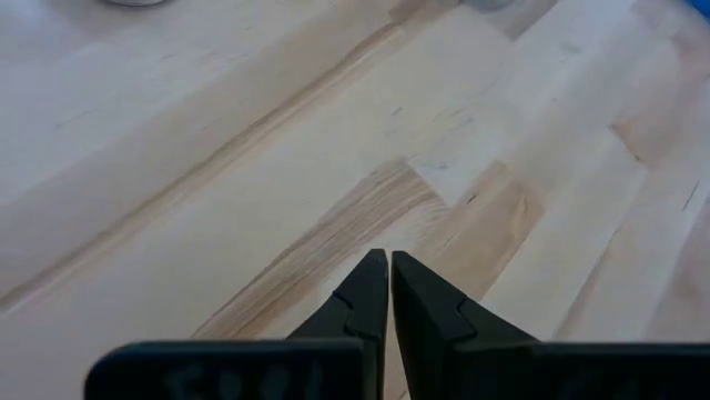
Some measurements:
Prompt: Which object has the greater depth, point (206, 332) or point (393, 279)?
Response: Point (206, 332).

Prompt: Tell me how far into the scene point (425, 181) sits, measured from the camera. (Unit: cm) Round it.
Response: 20 cm.

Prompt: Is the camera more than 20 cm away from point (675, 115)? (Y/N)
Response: Y.

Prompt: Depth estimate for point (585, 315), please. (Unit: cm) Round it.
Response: 20 cm.

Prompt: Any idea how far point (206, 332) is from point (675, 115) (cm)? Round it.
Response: 36 cm.

